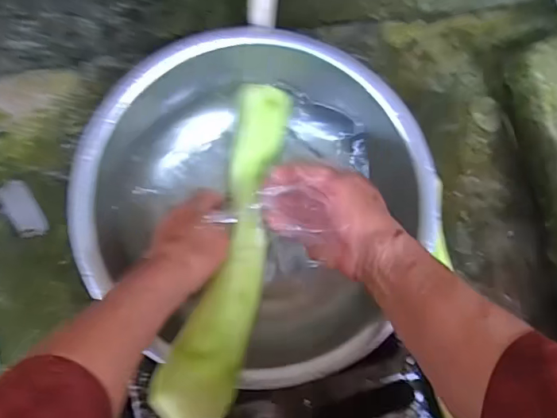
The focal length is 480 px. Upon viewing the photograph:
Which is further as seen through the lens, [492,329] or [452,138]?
[452,138]

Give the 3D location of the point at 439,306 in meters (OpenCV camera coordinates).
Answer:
(0.108, 0.066, 0.326)

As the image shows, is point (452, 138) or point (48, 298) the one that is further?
point (452, 138)

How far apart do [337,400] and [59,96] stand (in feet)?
1.395

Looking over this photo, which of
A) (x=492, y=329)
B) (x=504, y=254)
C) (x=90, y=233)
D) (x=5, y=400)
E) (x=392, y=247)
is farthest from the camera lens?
(x=504, y=254)

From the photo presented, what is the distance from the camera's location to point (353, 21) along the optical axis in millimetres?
545

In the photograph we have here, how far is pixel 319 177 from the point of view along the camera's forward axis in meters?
0.416

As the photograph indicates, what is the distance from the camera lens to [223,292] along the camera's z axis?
0.388 meters

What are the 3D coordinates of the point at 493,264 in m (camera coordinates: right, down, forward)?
(0.237, 0.061, 0.533)

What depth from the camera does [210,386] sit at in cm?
35.6

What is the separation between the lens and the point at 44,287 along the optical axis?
1.614 feet

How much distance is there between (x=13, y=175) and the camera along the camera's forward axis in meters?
0.500

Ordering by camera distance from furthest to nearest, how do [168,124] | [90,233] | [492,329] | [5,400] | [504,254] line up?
1. [504,254]
2. [168,124]
3. [90,233]
4. [492,329]
5. [5,400]

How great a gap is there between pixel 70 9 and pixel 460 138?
42.1 centimetres

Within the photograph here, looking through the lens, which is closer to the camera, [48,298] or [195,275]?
[195,275]

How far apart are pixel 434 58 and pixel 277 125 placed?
224 millimetres

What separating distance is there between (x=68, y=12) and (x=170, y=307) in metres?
0.287

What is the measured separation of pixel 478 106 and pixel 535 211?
13.9 centimetres

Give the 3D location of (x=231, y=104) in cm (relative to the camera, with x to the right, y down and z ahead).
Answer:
(-4.9, -10.9, 50.7)

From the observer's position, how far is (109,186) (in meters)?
0.437

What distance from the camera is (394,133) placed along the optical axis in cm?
46.0

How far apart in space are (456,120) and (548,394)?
1.170 feet

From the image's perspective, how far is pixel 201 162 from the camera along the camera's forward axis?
48.9cm
